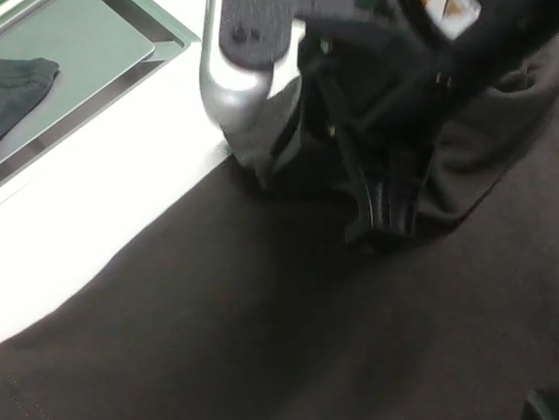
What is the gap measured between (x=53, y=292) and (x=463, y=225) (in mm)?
214

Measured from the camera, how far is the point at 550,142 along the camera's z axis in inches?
19.25

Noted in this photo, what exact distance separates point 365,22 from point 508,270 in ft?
0.59

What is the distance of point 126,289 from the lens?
1.520 feet

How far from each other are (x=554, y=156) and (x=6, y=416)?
0.31 metres

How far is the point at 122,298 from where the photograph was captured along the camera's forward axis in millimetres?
461

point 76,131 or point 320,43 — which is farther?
point 76,131

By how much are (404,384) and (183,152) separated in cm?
18.0

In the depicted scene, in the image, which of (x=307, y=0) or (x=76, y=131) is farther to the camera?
(x=76, y=131)

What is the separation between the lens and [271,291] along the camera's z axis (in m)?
0.46

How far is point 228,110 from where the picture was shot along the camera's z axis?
1.044 feet

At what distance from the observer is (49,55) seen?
0.56m

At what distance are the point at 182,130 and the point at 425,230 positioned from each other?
0.492 feet

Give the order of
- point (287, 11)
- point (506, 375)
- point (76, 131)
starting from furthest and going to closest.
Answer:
point (76, 131) → point (506, 375) → point (287, 11)

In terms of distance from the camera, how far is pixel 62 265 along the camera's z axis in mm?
476

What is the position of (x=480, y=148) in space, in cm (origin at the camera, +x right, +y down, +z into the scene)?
(10.1, -3.1, 46.1)

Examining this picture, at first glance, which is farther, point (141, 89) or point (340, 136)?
point (141, 89)

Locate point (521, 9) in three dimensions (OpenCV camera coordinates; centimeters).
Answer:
(7.8, -6.4, 29.7)

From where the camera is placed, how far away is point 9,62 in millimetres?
546

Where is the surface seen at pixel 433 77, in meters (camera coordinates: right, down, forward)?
(0.056, -0.048, 0.332)

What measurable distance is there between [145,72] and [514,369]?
10.71 inches

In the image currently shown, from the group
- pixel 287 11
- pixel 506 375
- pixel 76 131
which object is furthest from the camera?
pixel 76 131

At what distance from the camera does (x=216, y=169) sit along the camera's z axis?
1.634 ft
